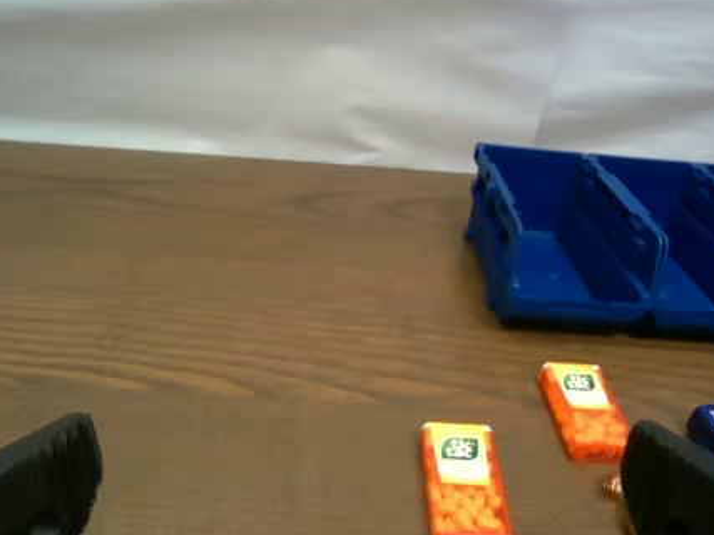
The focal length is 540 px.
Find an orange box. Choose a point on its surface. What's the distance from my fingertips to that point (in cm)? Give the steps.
Where the fingertips would meet: pixel (350, 453), depth ≈ 9.6 cm
Orange box: pixel (464, 475), depth ≈ 27.1 cm
Forward = object depth - fingertip depth = 27.1 - 9.6 = 17.5 cm
Right of the fingertips ≈ 5.7 cm
Down from the fingertips ≈ 7.6 cm
Total distance = sqrt(forward^2 + right^2 + down^2) = sqrt(17.5^2 + 5.7^2 + 7.6^2) = 19.9 cm
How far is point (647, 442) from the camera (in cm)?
8.6
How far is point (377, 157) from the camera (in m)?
0.615
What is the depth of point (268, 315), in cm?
38.8
